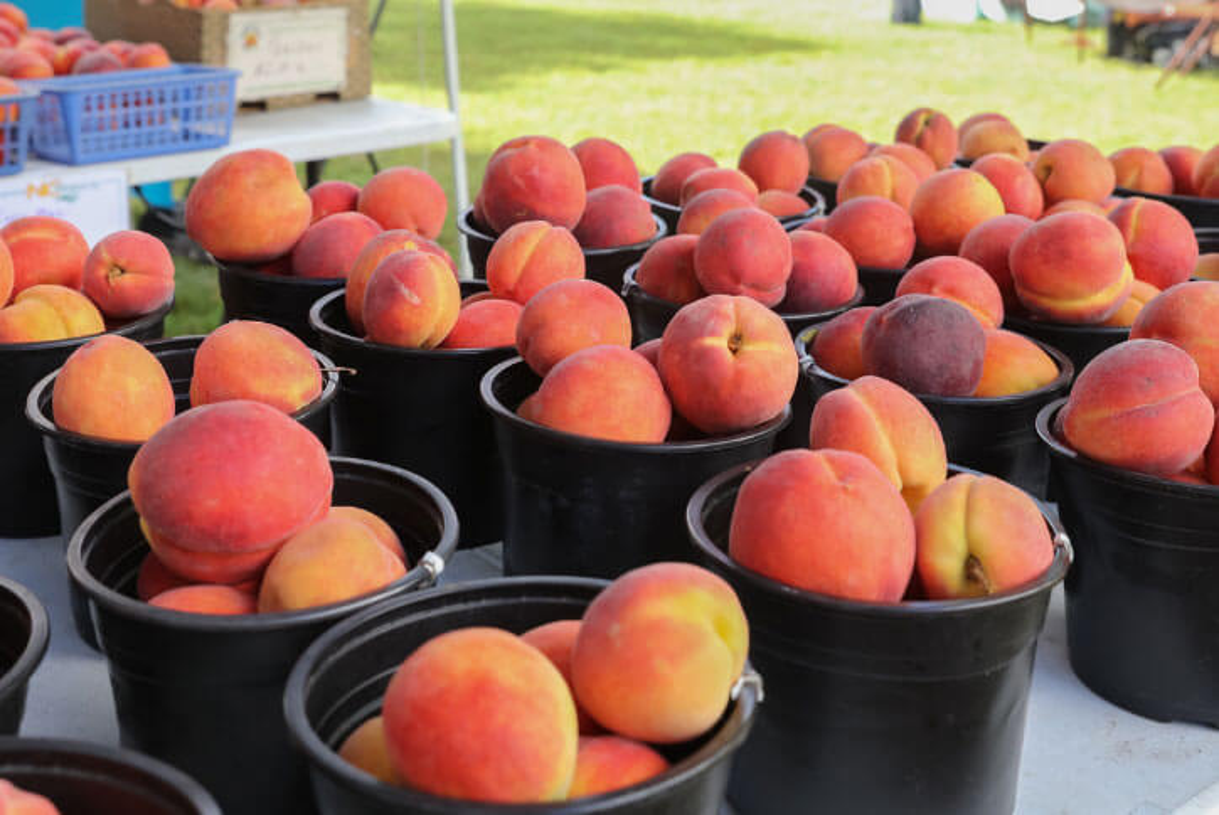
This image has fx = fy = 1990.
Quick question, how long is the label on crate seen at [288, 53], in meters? About 0.152 m.
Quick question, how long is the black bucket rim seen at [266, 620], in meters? About 0.167 m.
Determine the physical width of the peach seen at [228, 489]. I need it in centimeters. About 8.1 cm.
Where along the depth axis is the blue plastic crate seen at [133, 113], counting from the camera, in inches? About 85.5 in.
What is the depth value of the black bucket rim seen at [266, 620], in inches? About 34.1 in.
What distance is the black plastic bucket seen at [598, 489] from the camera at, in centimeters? About 105.1 cm.
